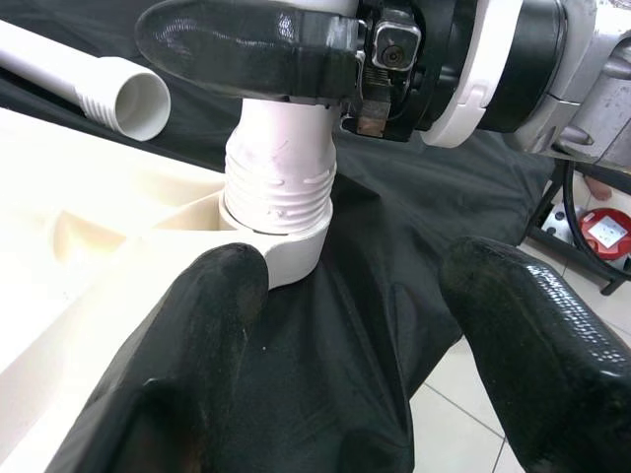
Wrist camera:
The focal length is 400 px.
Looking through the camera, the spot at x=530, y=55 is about 111 millimeters away.
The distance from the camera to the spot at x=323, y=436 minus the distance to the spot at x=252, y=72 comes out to 63 millimeters.
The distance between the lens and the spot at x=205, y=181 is 195 millimeters.
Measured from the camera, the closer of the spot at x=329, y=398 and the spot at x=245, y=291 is the spot at x=245, y=291.
